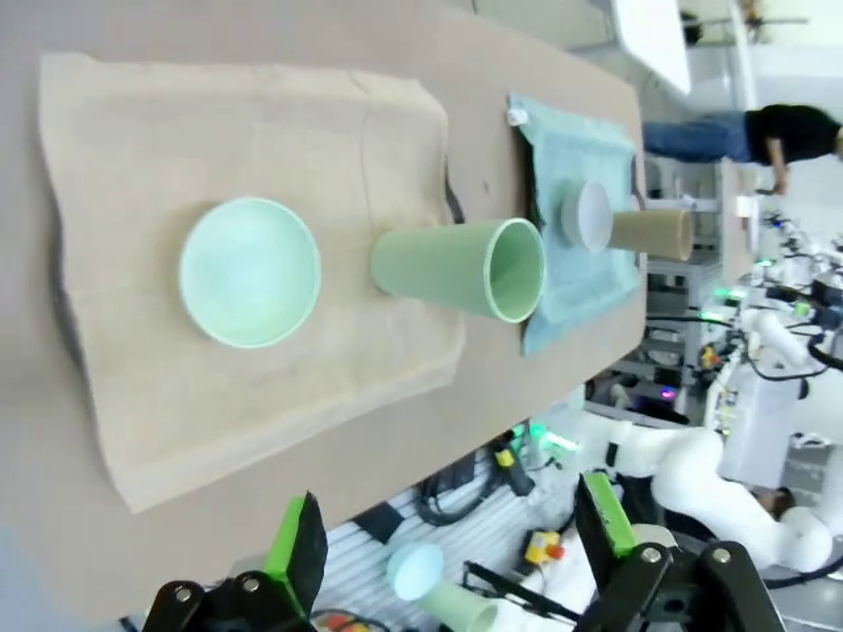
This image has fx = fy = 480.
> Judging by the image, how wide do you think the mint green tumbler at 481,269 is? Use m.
Just about 0.069 meters.
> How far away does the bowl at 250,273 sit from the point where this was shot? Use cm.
I'd say 37.9 centimeters.
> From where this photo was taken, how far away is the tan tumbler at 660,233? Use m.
Approximately 0.719 meters.
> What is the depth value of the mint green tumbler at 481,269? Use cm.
Roughly 36.3 centimeters from the viewpoint.
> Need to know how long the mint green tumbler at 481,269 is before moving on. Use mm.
Around 169 millimeters, longest side.
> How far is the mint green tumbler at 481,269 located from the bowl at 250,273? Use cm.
Best guess: 18.8 centimeters.
